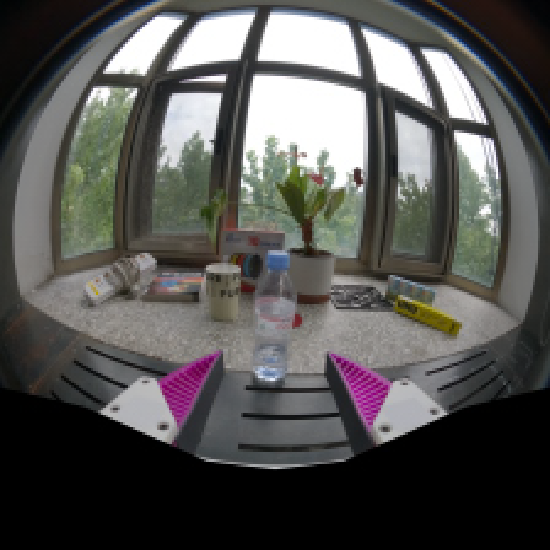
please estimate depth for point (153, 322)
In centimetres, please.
47.0
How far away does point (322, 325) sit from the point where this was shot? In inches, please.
21.6
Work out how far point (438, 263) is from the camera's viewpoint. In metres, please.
1.012
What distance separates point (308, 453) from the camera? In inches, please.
7.8
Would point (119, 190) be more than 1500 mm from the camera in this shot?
nope
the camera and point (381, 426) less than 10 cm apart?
yep
